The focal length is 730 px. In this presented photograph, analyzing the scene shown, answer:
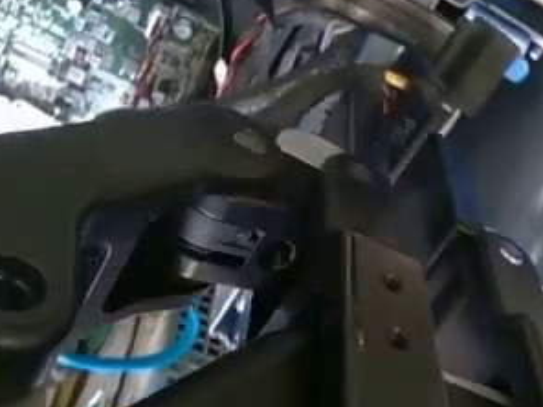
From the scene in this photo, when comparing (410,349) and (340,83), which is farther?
(340,83)

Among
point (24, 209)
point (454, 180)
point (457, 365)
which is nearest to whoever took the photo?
point (24, 209)

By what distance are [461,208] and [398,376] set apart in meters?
0.063

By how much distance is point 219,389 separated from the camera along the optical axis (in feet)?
0.257

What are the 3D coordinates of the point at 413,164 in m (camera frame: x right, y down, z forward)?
(0.030, -0.008, 0.148)

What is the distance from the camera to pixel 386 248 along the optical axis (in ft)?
0.341

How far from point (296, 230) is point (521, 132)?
0.138 m

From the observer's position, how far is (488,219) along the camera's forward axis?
0.729 feet

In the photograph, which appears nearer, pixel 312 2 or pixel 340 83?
pixel 312 2

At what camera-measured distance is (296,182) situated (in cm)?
11.2

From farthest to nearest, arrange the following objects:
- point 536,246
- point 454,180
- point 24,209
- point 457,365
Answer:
1. point 536,246
2. point 454,180
3. point 457,365
4. point 24,209

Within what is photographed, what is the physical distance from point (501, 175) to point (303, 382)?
0.161 metres

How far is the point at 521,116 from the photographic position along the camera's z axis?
0.747 ft

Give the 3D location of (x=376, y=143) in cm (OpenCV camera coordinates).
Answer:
(2.1, -1.2, 14.4)

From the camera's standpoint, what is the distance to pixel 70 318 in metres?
0.073

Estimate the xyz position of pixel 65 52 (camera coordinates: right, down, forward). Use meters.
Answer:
(-0.082, -0.061, 0.303)

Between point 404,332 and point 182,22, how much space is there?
0.750 ft

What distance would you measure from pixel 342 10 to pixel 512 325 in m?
0.054

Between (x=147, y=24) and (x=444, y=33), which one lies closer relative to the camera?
(x=444, y=33)

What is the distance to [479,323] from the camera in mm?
109

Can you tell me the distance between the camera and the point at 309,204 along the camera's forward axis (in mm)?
115

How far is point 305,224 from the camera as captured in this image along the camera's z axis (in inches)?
4.42

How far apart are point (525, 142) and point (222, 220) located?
145 mm
